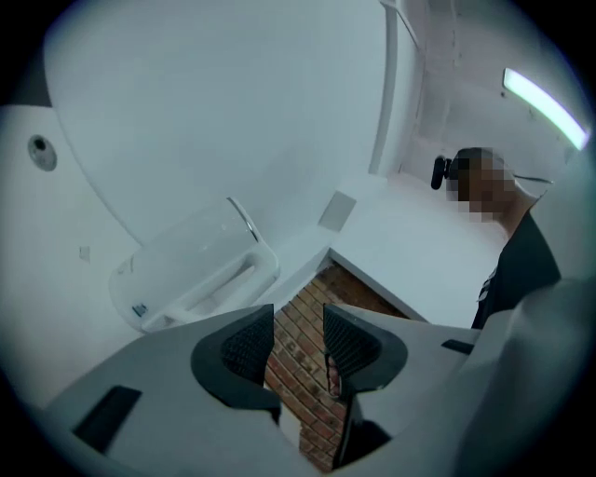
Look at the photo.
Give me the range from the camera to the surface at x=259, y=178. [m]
0.397

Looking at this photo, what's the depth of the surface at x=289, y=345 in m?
0.554

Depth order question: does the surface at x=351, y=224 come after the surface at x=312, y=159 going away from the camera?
Yep.

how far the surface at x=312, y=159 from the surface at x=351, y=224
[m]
0.453

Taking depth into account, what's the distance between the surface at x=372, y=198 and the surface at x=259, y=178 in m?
0.771

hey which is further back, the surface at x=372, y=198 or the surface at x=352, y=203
surface at x=372, y=198

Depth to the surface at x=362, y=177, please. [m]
0.881

